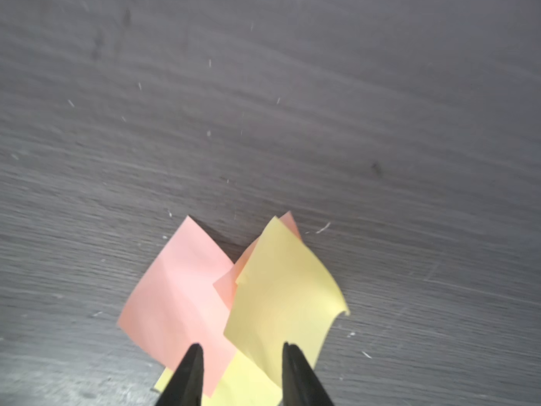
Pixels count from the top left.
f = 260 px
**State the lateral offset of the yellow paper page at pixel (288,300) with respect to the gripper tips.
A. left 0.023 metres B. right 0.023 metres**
B

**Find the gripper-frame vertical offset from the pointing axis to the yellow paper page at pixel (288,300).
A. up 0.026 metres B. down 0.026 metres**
B

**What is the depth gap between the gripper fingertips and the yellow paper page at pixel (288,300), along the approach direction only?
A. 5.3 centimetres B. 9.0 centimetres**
A

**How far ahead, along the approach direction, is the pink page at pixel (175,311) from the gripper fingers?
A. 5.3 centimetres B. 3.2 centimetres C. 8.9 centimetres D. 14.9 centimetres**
A

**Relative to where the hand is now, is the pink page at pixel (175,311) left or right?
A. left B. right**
A

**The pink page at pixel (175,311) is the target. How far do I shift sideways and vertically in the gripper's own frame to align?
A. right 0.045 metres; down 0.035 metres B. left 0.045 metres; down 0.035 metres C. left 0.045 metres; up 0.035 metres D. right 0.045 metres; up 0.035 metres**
B

